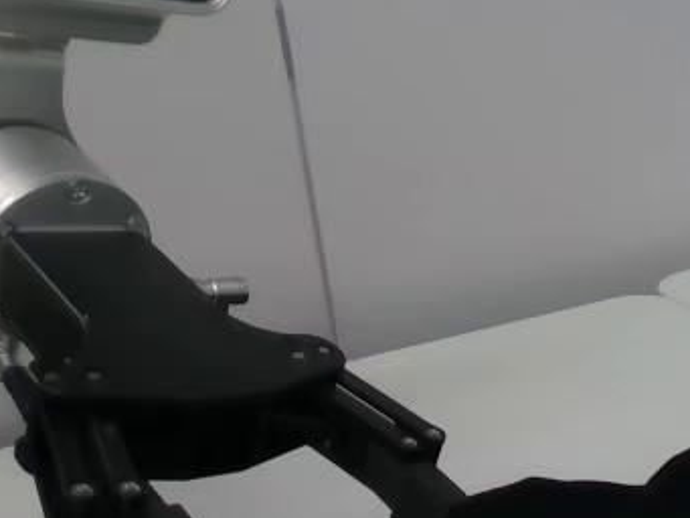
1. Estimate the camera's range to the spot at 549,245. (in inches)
Approximately 33.8 in
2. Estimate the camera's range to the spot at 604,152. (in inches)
Approximately 33.3 in
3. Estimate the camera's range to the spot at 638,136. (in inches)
Approximately 33.3 in
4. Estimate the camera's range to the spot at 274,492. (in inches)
Approximately 24.6 in
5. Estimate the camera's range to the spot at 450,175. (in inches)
Approximately 32.6 in
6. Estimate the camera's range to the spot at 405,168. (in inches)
Approximately 32.4 in
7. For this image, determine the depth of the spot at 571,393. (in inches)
Approximately 26.7 in
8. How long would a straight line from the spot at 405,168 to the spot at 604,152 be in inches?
Approximately 5.6 in
